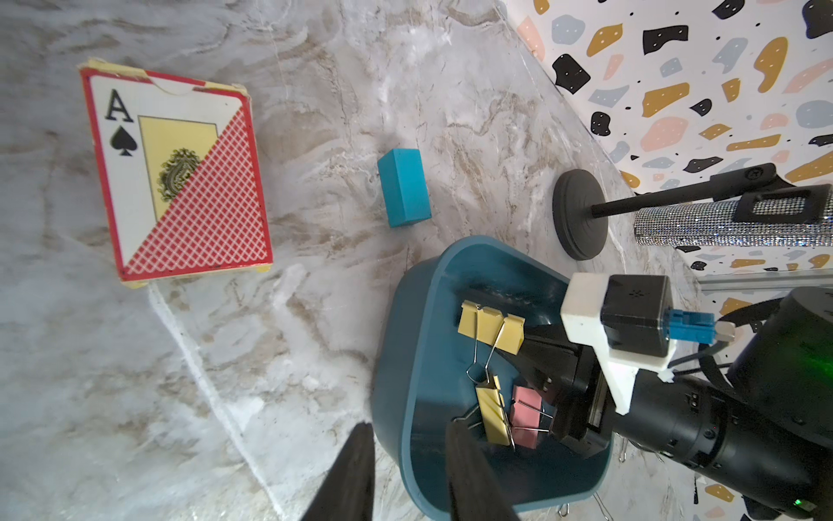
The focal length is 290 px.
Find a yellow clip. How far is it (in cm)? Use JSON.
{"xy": [510, 337], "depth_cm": 22.9}
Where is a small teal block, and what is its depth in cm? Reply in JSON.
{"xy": [400, 163], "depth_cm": 21.4}
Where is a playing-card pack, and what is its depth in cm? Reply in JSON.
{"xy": [172, 127], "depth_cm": 14.5}
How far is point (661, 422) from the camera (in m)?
0.183
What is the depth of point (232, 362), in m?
0.169
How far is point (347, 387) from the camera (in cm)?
20.5
